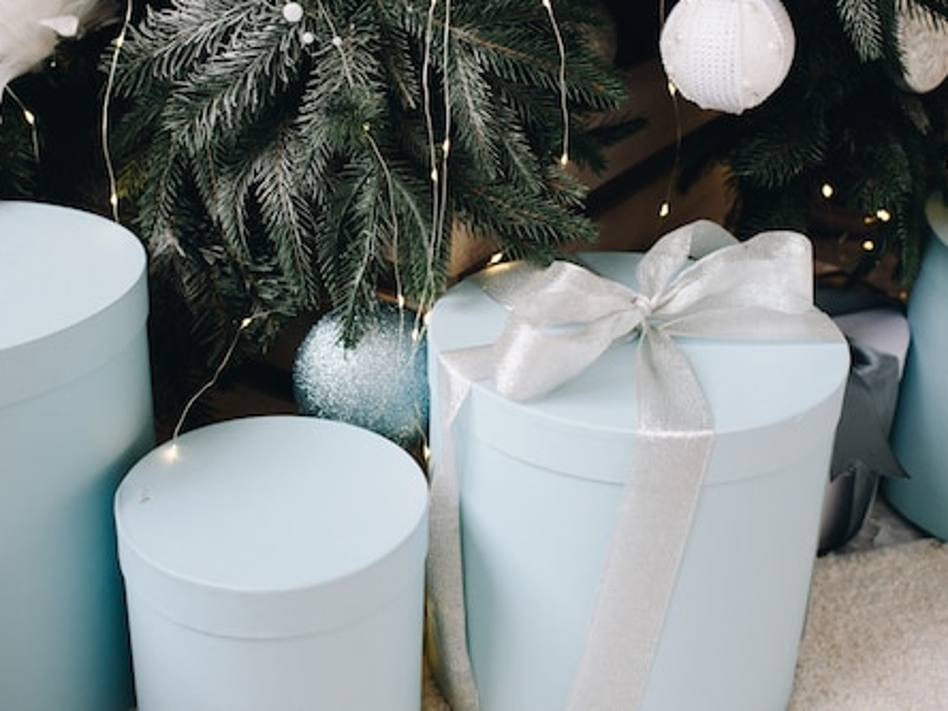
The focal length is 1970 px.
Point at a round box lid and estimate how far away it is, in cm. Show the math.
Location: (605, 393)
Opposite edges: (430, 372), (840, 411)
Apparent size = √((840 - 430)² + (411 - 372)²) = 412 px
Actual size ≈ 24.2 cm
Depth = focal length · actual size / apparent size = 1970 · 24.2 / 412 = 115.7 cm
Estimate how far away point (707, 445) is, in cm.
113.2
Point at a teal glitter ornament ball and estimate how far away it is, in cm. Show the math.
Location: (368, 376)
Opposite edges: (299, 346), (428, 402)
Apparent size = √((428 - 299)² + (402 - 346)²) = 141 px
Actual size ≈ 9.0 cm
Depth = focal length · actual size / apparent size = 1970 · 9.0 / 141 = 125.7 cm
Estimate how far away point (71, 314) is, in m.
1.132
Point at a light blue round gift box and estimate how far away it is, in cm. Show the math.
Location: (579, 496)
Opposite edges: (464, 509), (818, 517)
Apparent size = √((818 - 464)² + (517 - 509)²) = 354 px
Actual size ≈ 21.1 cm
Depth = focal length · actual size / apparent size = 1970 · 21.1 / 354 = 117.4 cm
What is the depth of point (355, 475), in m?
1.175
